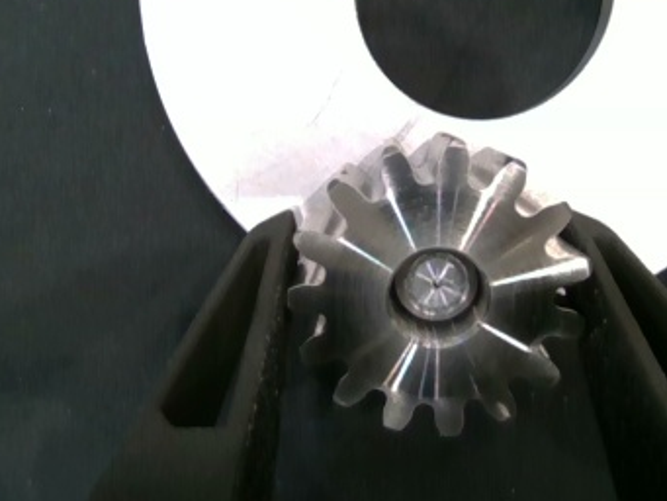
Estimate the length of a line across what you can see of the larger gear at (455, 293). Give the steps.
Real size ~ 4.8 cm
Edges: (298, 244), (576, 331)
Size in pixels = sqrt((576 - 298)**2 + (331 - 244)**2) = 291 px
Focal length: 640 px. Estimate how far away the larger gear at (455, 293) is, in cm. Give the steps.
Depth = focal length * real size / size in pixels = 640 * 4.8 / 291 = 10.6 cm
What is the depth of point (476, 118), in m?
0.131
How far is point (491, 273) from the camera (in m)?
0.100
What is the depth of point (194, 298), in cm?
14.4
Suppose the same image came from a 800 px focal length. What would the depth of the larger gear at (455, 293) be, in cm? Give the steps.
Depth = focal length * real size / size in pixels = 800 * 4.8 / 291 = 13.2 cm
